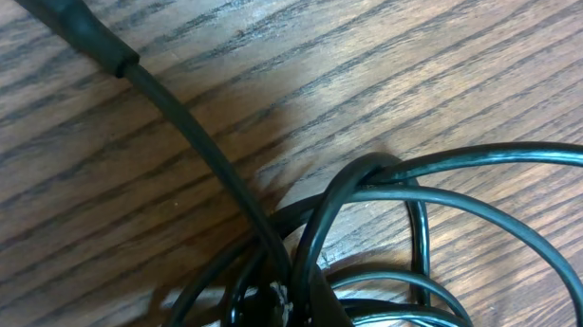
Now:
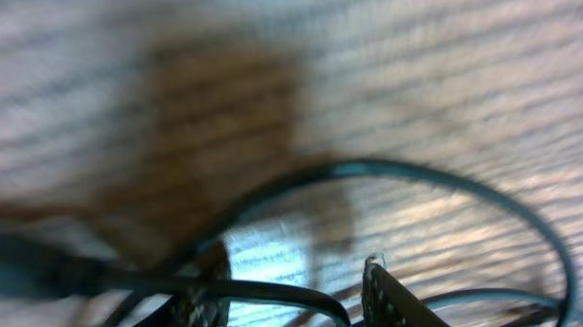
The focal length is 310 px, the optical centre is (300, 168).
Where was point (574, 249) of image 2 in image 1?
out of view
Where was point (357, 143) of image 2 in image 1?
[488, 118]
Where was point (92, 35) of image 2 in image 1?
[290, 61]
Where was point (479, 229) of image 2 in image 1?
out of view
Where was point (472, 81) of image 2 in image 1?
[574, 47]
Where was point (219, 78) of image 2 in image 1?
[384, 80]
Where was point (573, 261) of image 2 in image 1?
out of view
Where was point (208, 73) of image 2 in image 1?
[375, 78]
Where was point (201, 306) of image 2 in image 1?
on the gripper
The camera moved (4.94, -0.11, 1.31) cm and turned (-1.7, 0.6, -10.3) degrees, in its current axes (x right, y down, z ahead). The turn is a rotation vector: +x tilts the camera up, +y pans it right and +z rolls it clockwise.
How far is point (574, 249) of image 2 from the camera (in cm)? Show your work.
Match in image 1: out of view, so can't triangulate
Depth ≈ 13.3 cm
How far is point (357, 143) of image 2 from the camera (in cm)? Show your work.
Match in image 1: (488, 118)
Lens distortion: small
With the camera's turn undone = (488, 118) rotated by (1.7, -0.6, 10.3) degrees = (491, 143)
Disparity in x = 491 - 357 = 134 px
Pixels from centre = 491 - 300 = 191 px
Depth = (focal length × move right - pixels from centre × move ahead) / disparity = (310 × 4.94 - 191 × 1.31) / 134 = (1531.4 - 250.21) / 134 = 1281.19 / 134 = 9.6 cm
